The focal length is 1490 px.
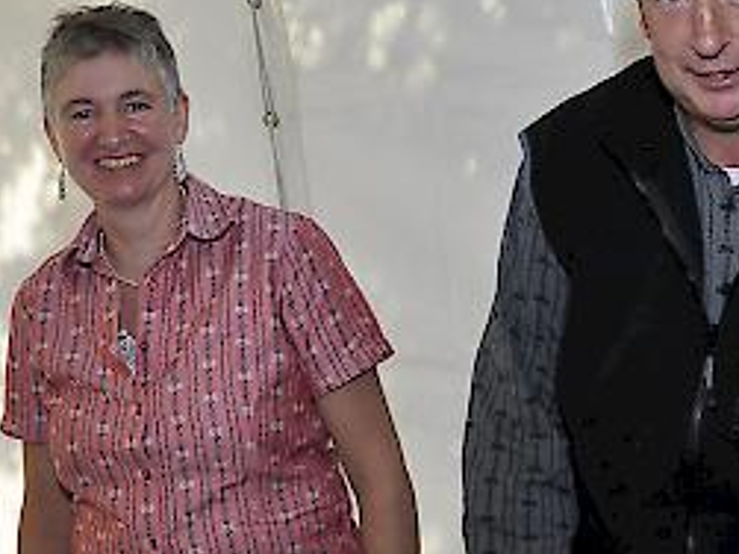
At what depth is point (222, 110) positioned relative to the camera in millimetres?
3510

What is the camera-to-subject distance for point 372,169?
3.38m

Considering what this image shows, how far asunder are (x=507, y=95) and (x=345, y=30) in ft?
1.29

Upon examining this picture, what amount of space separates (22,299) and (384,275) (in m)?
1.12

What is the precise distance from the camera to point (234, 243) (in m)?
2.31

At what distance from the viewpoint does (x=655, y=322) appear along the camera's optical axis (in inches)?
71.9

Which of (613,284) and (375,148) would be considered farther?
(375,148)

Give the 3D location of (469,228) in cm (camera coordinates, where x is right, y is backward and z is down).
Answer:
(22, -332, -11)

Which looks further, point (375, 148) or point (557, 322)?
point (375, 148)

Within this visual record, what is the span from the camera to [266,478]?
7.36 feet

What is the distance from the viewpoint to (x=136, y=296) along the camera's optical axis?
2321 mm

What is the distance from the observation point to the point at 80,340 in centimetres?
233

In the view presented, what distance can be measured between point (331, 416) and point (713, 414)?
698 millimetres

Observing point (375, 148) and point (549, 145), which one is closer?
point (549, 145)

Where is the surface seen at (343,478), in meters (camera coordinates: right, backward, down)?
(-0.04, -2.37, 0.32)

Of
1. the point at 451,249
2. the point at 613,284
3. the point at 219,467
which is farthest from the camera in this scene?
the point at 451,249

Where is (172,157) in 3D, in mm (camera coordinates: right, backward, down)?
(-300, -2345, -180)

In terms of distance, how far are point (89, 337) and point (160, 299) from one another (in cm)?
13

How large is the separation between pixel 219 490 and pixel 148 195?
456 mm

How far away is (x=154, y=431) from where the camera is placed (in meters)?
2.22

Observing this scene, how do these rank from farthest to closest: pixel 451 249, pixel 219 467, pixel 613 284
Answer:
1. pixel 451 249
2. pixel 219 467
3. pixel 613 284

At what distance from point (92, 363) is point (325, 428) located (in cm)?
37

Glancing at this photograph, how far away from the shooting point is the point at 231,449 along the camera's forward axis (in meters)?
2.21
